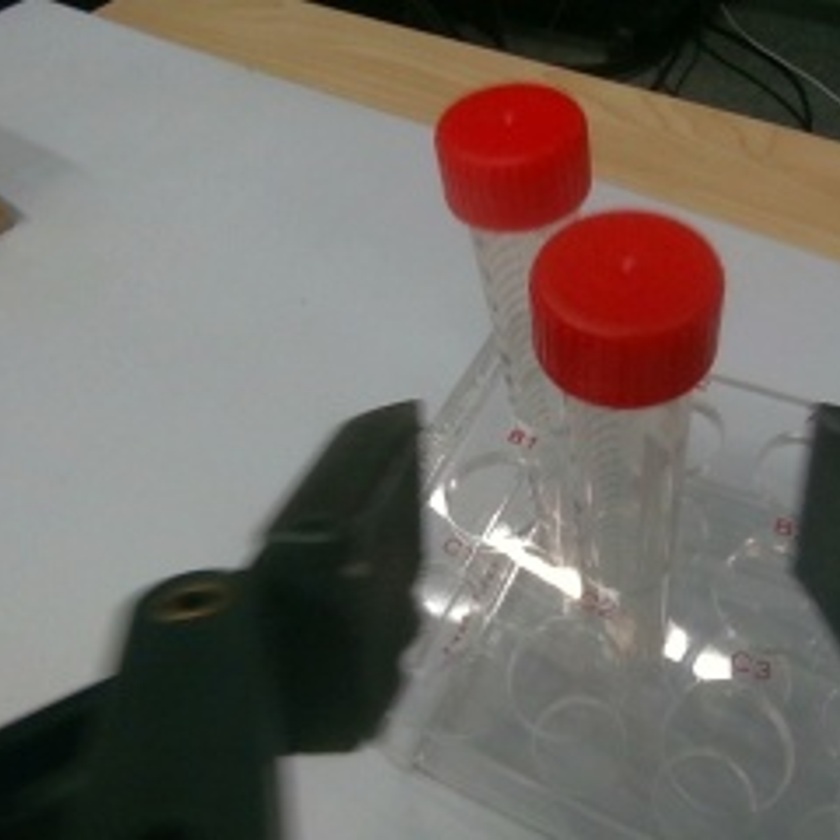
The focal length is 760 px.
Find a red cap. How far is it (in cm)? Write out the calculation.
Pixel: (628, 274)
Endpoints: (628, 215), (628, 407)
Span in the image = 407 - 215 = 192 px
Real span: about 2.1 cm
Distance = focal length * real span / span in the image = 760 * 2.1 / 192 = 8.3 cm
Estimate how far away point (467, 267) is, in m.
0.275
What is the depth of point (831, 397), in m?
0.225
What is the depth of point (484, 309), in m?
0.260
